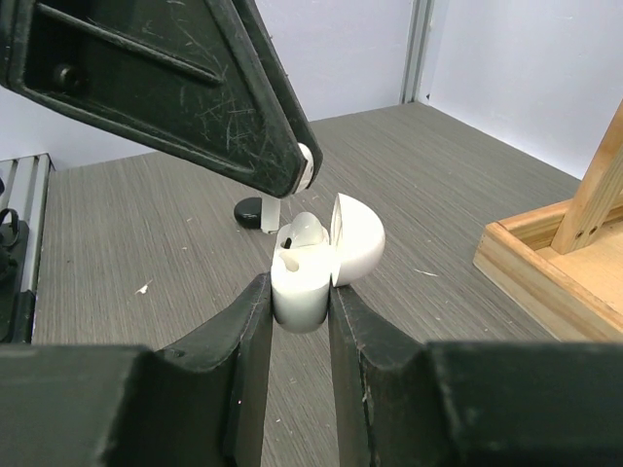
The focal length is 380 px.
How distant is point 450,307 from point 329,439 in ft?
0.56

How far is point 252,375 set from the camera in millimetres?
92

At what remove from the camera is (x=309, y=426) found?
0.28 m

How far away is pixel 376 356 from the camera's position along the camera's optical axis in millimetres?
71

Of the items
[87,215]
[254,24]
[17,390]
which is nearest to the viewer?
[17,390]

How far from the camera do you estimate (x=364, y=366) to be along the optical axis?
63 millimetres

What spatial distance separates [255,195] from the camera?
0.52 metres

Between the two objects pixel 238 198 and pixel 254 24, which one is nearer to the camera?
pixel 254 24

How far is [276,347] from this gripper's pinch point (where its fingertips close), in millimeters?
198

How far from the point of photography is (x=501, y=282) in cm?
37.7

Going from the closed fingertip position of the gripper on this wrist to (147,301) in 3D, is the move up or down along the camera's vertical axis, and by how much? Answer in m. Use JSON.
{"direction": "down", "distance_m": 0.044}

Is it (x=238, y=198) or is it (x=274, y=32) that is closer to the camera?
(x=238, y=198)

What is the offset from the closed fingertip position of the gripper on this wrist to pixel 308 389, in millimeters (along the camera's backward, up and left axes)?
(-150, -101, -4)

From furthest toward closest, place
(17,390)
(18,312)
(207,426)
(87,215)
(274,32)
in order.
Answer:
(274,32) > (87,215) > (18,312) > (207,426) > (17,390)

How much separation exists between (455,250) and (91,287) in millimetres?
390

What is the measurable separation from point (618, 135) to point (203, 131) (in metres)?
0.39

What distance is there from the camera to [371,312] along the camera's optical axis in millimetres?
103

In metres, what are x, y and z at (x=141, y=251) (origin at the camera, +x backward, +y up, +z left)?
(-0.431, -0.015, 0.186)

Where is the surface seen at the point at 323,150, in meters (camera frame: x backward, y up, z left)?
(-0.627, 0.143, -0.029)

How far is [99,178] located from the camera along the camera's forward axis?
563mm

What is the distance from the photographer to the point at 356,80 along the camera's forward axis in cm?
77.6

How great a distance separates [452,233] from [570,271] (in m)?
0.12

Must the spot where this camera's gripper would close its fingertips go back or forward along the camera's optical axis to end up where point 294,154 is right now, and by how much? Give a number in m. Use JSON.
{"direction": "back", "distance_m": 0.049}

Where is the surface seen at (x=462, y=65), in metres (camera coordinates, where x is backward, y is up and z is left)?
(-0.720, 0.327, -0.297)

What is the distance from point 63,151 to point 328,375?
0.59 metres
